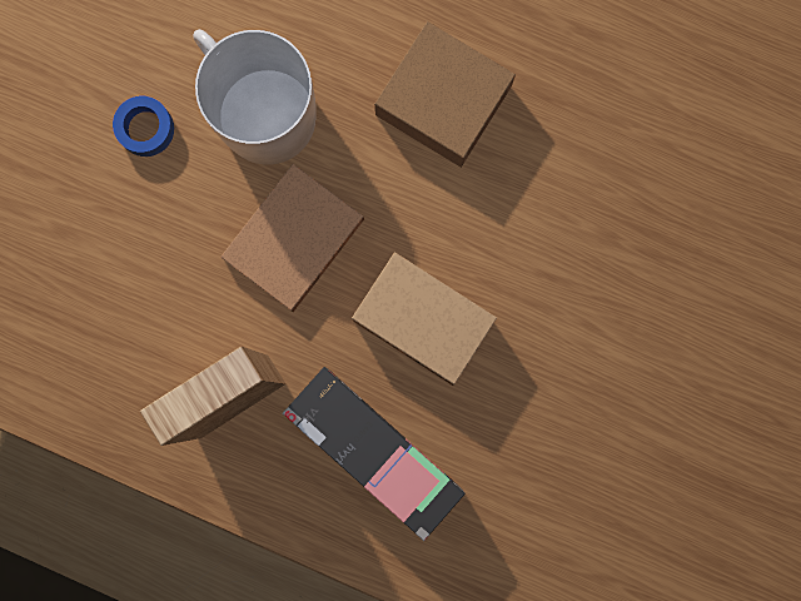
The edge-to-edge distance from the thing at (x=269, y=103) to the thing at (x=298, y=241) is 7 millimetres.
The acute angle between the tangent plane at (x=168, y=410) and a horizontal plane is 0 deg.
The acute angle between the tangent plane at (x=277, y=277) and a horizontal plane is 0 deg.
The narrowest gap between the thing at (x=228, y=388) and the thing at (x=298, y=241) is 44 millimetres.
